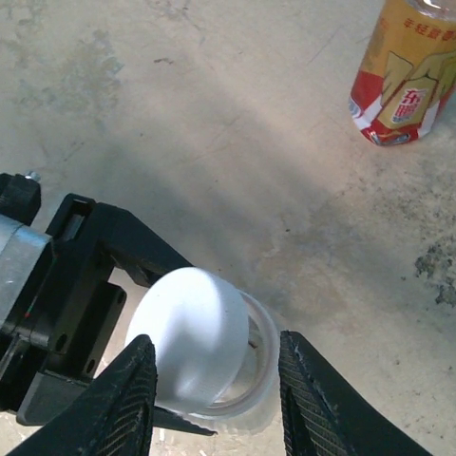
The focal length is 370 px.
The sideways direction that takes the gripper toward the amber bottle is right.
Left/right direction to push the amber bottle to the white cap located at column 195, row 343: left.
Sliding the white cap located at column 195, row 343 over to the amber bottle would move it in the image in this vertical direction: up.
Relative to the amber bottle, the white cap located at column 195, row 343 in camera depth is closer.
